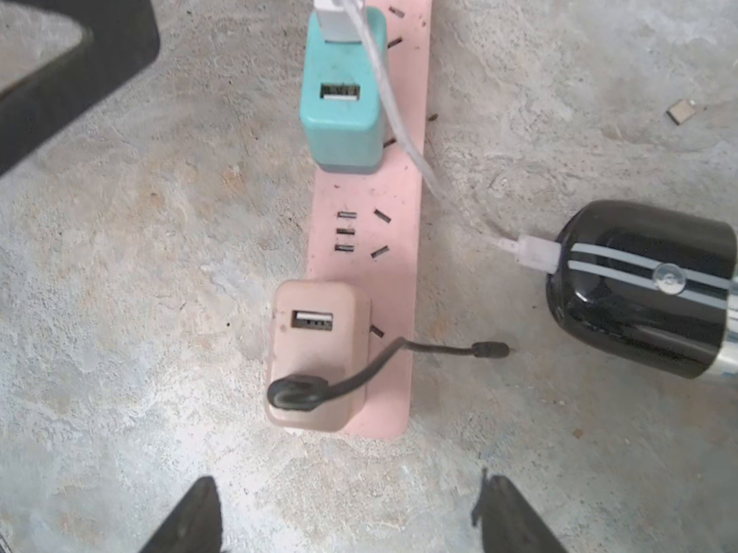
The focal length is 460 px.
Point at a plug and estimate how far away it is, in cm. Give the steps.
Pixel: (339, 90)
Opposite edges: (302, 86), (377, 86)
Apparent size = 377 - 302 = 75 px
Real size ≈ 2.6 cm
Depth = focal length * real size / apparent size = 460 * 2.6 / 75 = 15.9 cm
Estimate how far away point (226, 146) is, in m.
0.23
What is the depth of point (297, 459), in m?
0.20
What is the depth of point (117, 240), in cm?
22.7
